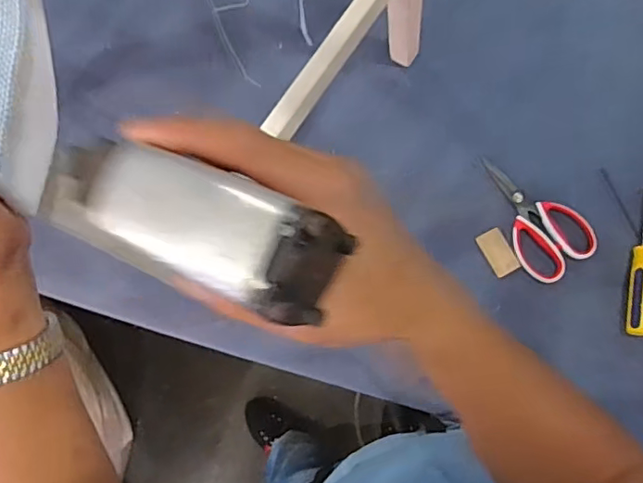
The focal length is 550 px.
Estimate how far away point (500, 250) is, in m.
0.715
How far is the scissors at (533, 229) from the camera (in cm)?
72.7
